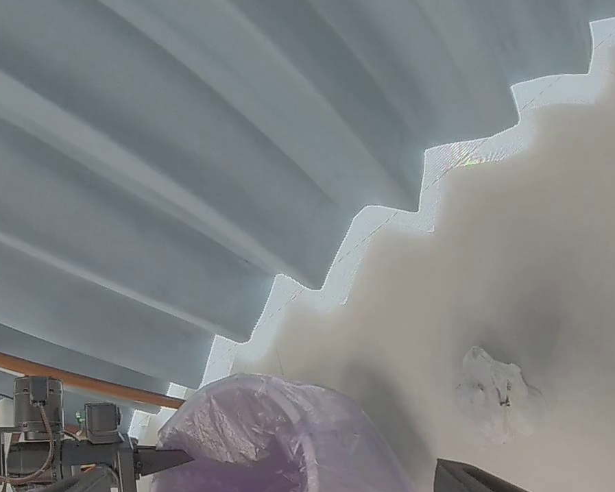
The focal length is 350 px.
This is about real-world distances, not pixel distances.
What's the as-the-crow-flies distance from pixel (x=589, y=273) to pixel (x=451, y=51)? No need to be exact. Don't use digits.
Thirty-five centimetres.
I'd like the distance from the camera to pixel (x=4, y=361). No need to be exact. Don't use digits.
Forty-eight centimetres.
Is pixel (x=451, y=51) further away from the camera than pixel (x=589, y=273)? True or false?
True.
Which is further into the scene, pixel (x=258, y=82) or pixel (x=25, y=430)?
Pixel (x=258, y=82).
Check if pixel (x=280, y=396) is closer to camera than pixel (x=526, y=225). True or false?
True.
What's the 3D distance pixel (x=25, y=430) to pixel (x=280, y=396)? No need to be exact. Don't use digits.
Twenty-seven centimetres.
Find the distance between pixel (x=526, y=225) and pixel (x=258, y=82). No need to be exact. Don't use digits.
Forty-three centimetres.
